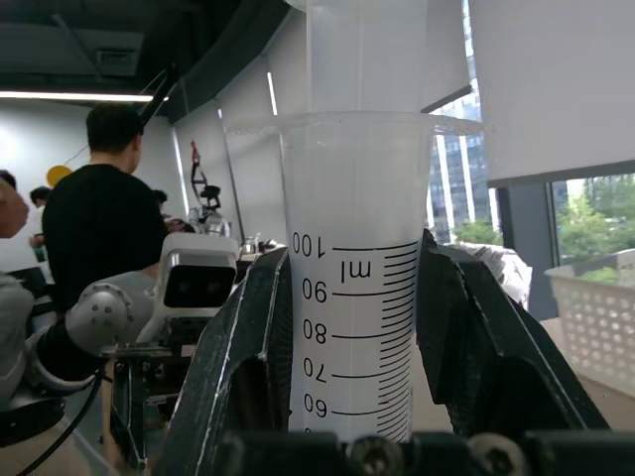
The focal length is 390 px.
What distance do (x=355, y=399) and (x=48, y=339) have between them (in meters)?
0.34

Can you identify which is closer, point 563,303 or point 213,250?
point 213,250

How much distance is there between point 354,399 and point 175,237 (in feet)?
0.59

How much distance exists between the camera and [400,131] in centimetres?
8.0

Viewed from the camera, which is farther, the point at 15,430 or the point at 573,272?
the point at 573,272

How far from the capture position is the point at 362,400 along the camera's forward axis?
0.09 metres

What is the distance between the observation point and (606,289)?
400 mm

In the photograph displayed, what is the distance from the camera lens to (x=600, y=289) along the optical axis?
40.6 centimetres

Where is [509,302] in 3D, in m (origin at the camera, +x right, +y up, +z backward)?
(0.034, -0.011, -0.067)

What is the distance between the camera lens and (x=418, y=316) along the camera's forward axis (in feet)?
0.30

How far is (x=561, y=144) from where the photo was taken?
0.98 meters

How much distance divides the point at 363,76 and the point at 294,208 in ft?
0.10

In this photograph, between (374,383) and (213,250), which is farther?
(213,250)

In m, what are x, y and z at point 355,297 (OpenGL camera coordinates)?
(0.010, -0.013, -0.087)

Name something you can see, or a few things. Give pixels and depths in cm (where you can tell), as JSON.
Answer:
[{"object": "person", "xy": [95, 213]}, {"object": "graduated barrel", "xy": [354, 327], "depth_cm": 8.9}]

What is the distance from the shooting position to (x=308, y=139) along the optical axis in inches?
3.26

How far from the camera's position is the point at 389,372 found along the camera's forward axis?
0.09m

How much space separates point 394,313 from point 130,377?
0.687 ft
